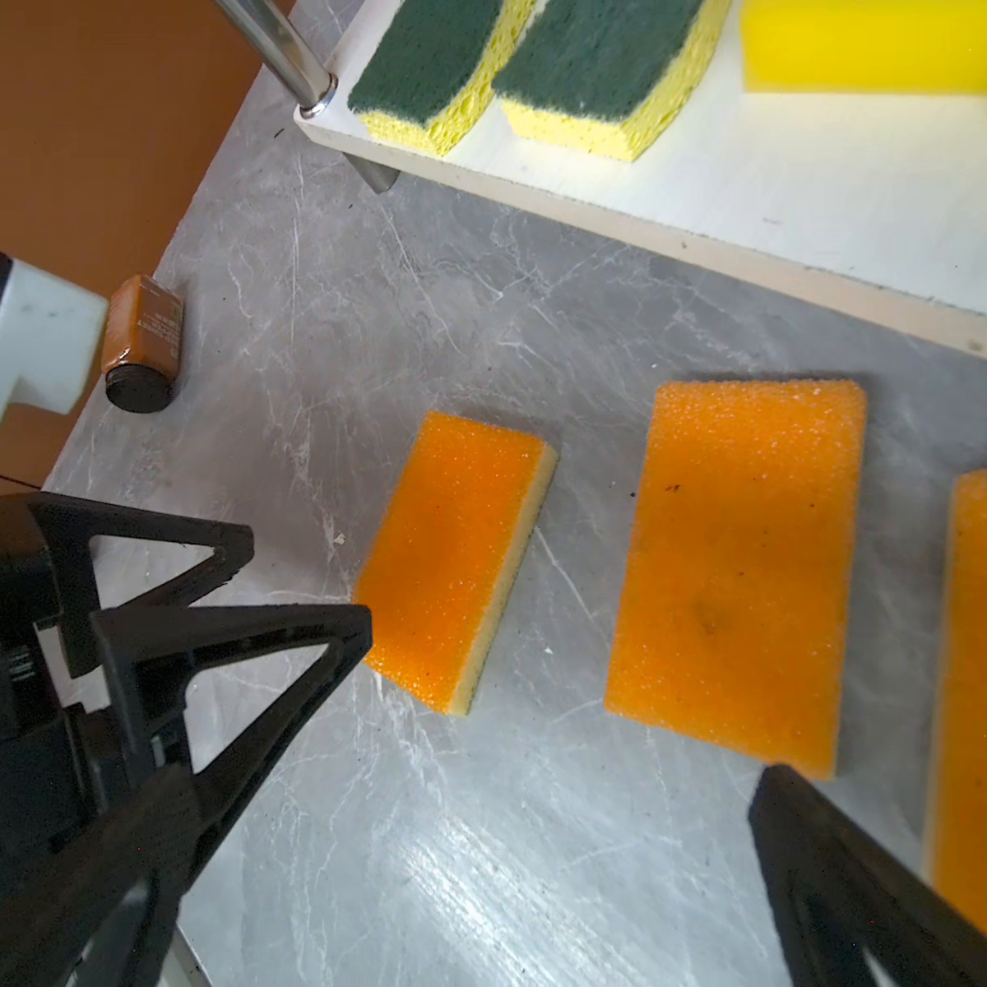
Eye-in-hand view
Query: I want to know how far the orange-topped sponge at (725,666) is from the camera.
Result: 6.8 inches
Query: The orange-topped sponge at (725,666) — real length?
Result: 4.5 inches
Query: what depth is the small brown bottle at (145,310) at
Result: 17.9 inches
